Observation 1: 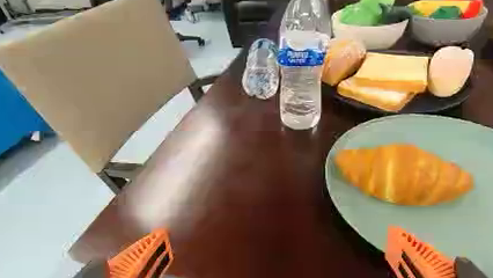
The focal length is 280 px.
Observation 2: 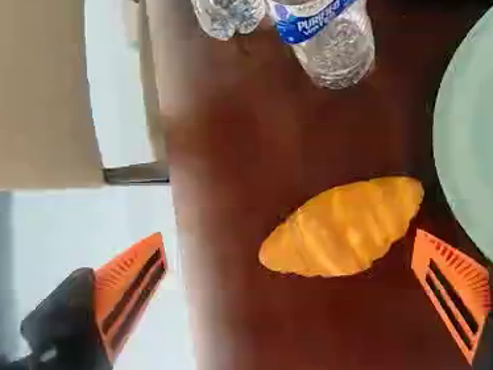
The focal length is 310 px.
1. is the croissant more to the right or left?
right
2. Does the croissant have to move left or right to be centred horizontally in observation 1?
left
